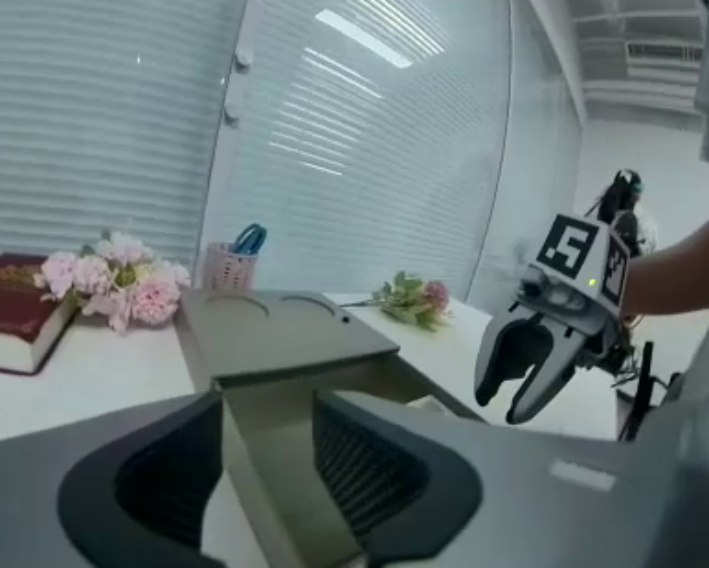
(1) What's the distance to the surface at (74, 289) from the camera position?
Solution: 18.7 cm
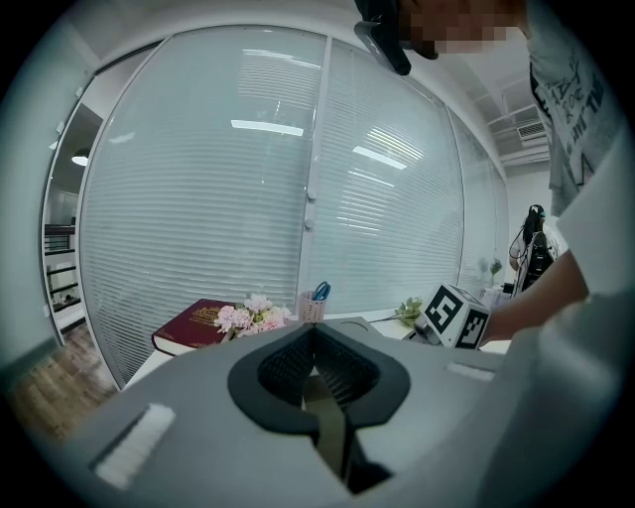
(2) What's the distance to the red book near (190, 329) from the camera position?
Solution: 25.5 cm
